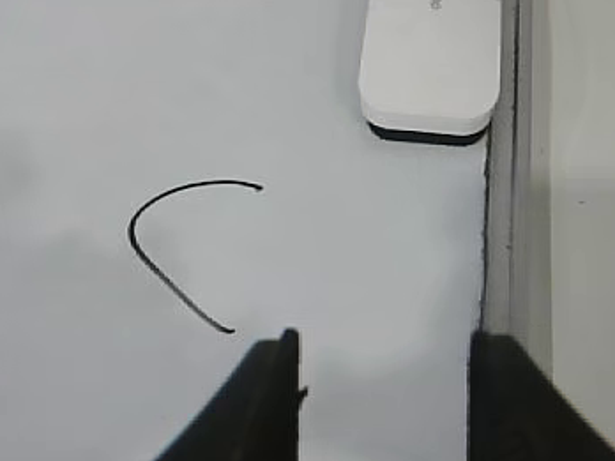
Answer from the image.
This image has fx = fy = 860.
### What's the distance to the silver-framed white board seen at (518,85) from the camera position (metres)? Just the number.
0.407

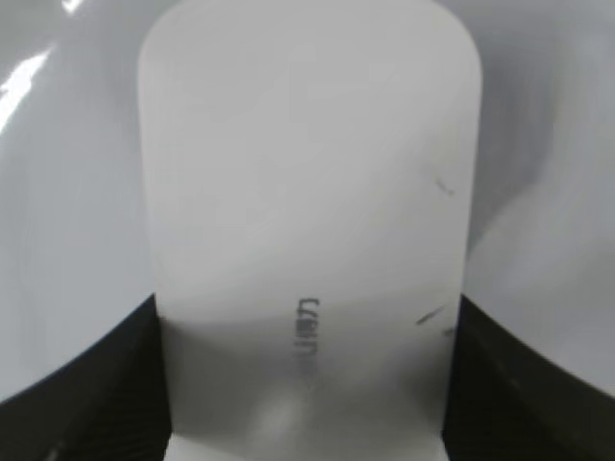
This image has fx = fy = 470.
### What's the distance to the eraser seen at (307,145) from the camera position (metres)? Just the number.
0.085

